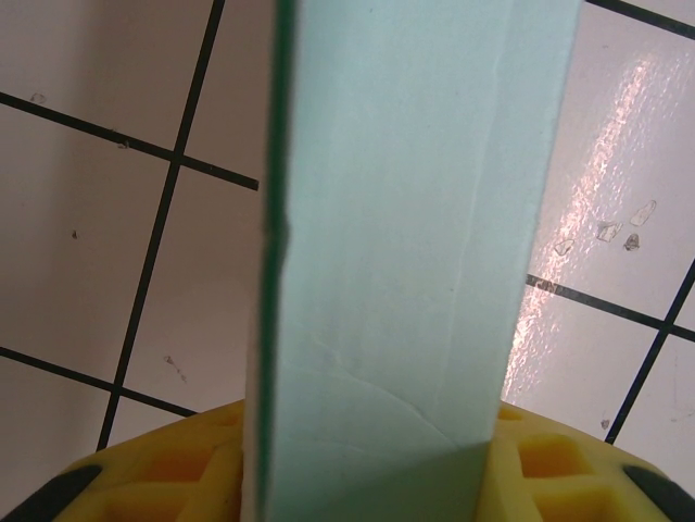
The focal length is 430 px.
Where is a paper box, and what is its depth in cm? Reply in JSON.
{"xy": [402, 218], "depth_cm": 6.0}
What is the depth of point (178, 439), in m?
0.072
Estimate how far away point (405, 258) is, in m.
0.061
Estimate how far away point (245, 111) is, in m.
0.158
